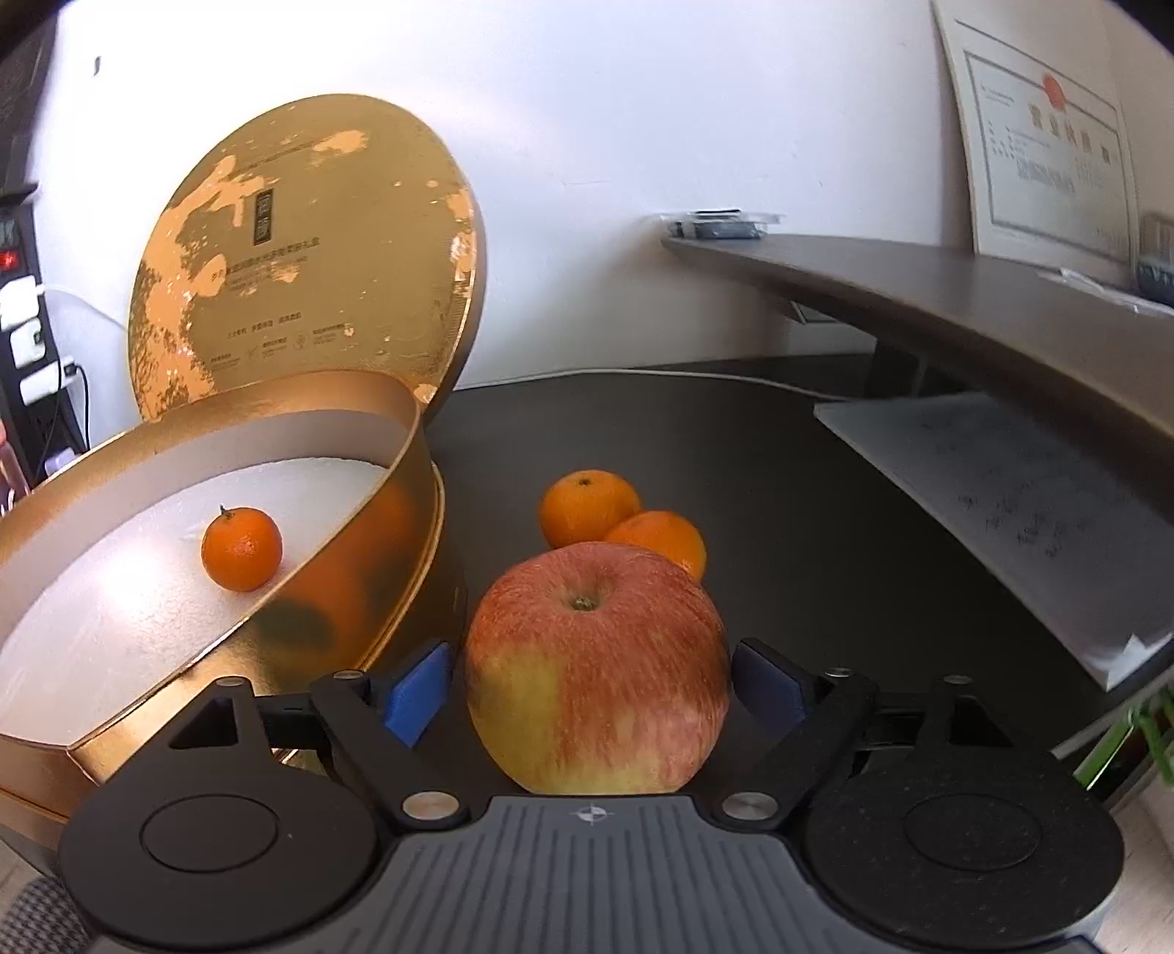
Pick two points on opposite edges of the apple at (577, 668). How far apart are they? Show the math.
Real size ≈ 6.3 cm
Edges: (464, 668), (728, 668)
Size in pixels = 728 − 464 = 264 px
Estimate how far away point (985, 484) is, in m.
0.28
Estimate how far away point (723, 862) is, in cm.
4.7
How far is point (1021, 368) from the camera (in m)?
0.10
